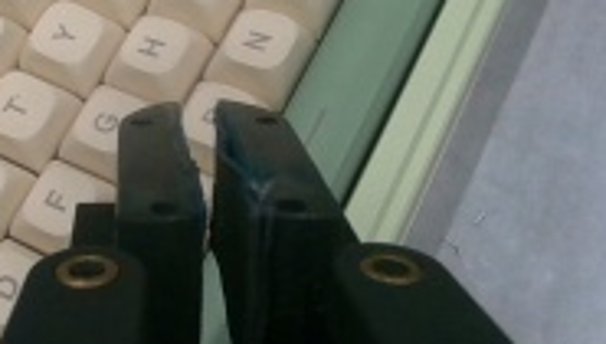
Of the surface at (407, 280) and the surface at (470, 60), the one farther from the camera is the surface at (470, 60).
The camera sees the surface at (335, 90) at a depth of fourteen centimetres.
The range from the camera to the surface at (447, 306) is eight centimetres.
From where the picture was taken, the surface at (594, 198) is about sixteen centimetres away.
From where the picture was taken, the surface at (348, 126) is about fourteen centimetres away.
